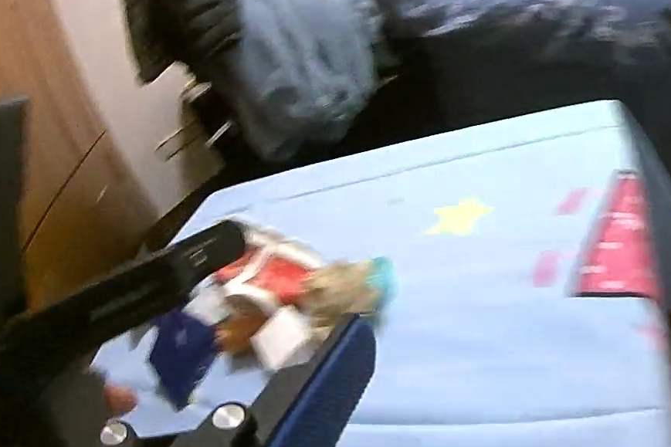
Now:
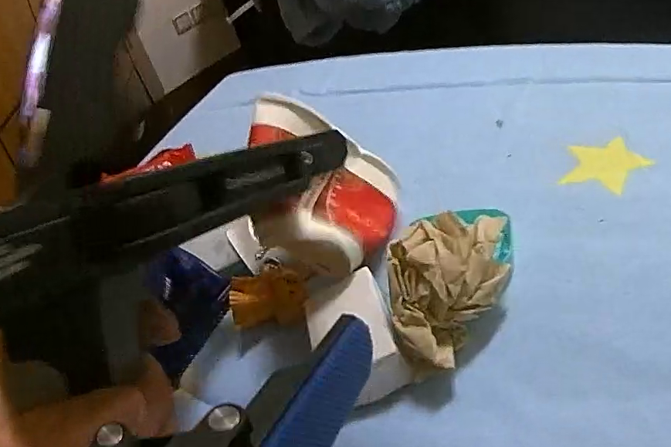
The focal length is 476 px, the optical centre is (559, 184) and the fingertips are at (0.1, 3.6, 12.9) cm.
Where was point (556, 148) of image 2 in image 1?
[427, 212]
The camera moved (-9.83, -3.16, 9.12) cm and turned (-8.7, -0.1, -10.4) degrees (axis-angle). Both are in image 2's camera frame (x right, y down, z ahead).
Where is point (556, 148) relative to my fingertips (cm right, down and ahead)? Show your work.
In image 1: (427, 212)
Lens distortion: small
Without the rotation = (427, 212) rotated by (8.7, 0.1, 10.4) degrees = (431, 116)
Shift in x = 431 - 556 = -125 px
Pixels from centre = 431 - 559 = -128 px
Depth = (focal length * move right - pixels from centre * move ahead) / shift = (476 * (-9.83) - (-128) * 9.12) / (-125) = (-4679.08 - (-1167.36)) / (-125) = -3511.72 / (-125) = 28.1 cm
Right of the camera = (x - centre x) * depth / focal length = (556 - 559) * 28.1 / 476 = -0.2 cm
Down from the camera = (y - centre y) * depth / focal length = (148 - 184) * 28.1 / 476 = -2.1 cm
Offset = (right, down, depth) - fingertips = (-0.2, -2.1, 28.1) - (0.1, 3.6, 12.9) = (-0.3, -5.7, 15.2) cm
Between the fingers? no
